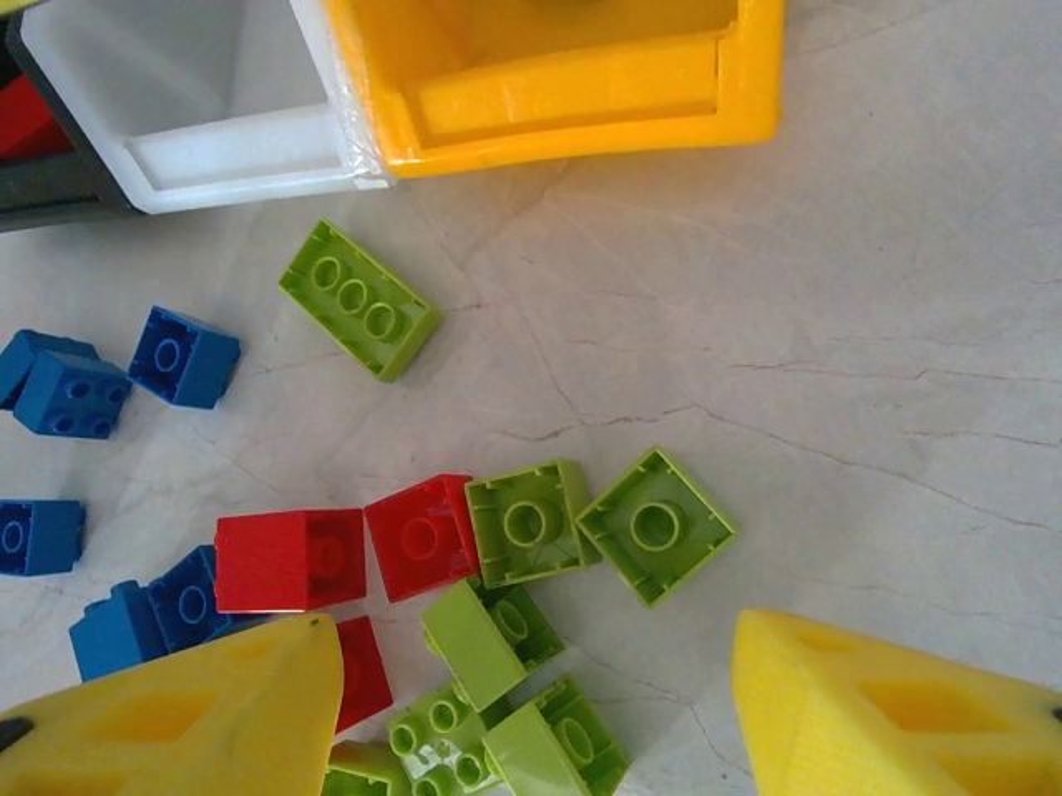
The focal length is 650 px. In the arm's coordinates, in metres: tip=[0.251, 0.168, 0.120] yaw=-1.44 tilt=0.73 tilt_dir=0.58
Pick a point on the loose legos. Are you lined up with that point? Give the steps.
Loose legos: pixel (498, 548)
Spot straight below the gripper: (651, 588)
Offset right in the picture ≈ -0.047 m
Offset up in the picture ≈ 0.010 m
Picture right, in the arm's axes = (cos(yaw), sin(yaw)) = (cos(-1.44), sin(-1.44)) = (0.130, -0.991)
Picture up, in the arm's axes = (-sin(yaw), cos(yaw)) = (0.991, 0.130)
Move = offset right * picture right + offset up * picture up = -0.047 * (0.130, -0.991) + 0.010 * (0.991, 0.130) = (0.004, 0.048) m
Goal = tip + move = (0.251, 0.168) + (0.004, 0.048) = (0.255, 0.216) m
Length of the move = sqrt(0.004^2 + 0.048^2) = 0.048 m
Lined up (within 0.02 m)? 0.048 >= 0.02, so no
